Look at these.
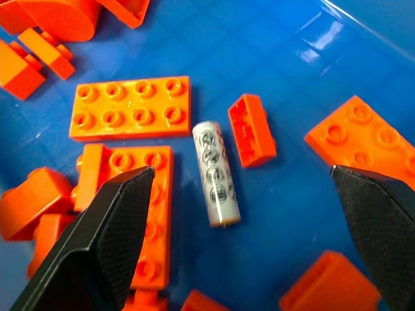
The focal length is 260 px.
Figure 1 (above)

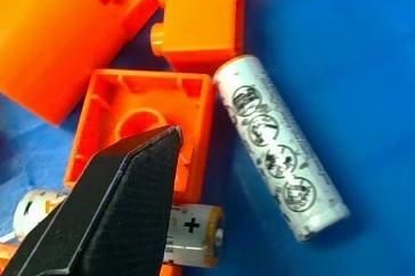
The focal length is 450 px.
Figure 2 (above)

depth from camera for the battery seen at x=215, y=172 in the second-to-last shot 11.4 cm.
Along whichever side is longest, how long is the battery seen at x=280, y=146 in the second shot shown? 5.0 cm.
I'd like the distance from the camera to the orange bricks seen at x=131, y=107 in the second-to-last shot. 13.0 cm.
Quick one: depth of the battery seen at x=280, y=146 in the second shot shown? 11.4 cm.
